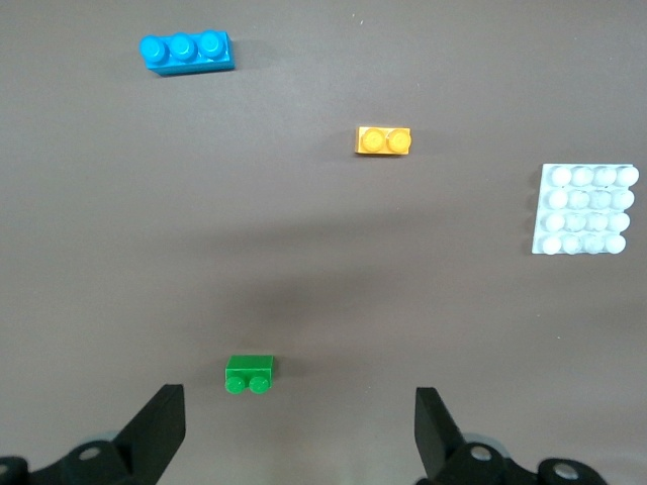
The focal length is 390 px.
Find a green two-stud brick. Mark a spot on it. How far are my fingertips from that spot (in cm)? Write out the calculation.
Where the fingertips would meet: pixel (302, 394), depth ≈ 16.4 cm
Green two-stud brick: pixel (246, 371), depth ≈ 54.4 cm
Forward = object depth - fingertip depth = 54.4 - 16.4 = 38.0 cm
Right of the fingertips ≈ -10.2 cm
Down from the fingertips ≈ 11.1 cm
Straight-line distance = √(forward² + right² + down²) = √(38.0² + (-10.2)² + 11.1²) = 40.9 cm
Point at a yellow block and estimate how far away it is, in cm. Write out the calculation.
Pixel: (374, 140)
Edge pixels: (356, 140), (411, 141)
Span in pixels = √((411 - 356)² + (141 - 140)²) = 55 px
True span ≈ 6.4 cm
Distance from the camera = focal length · true span / span in pixels = 390 · 6.4 / 55 = 45.4 cm
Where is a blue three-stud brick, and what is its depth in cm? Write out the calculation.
Pixel: (180, 53)
Edge pixels: (142, 56), (232, 49)
Span in pixels = √((232 - 142)² + (56 - 49)²) = 90 px
True span ≈ 9.5 cm
Distance from the camera = focal length · true span / span in pixels = 390 · 9.5 / 90 = 41.2 cm
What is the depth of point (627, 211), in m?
0.558
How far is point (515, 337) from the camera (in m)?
0.592
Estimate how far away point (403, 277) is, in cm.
55.5
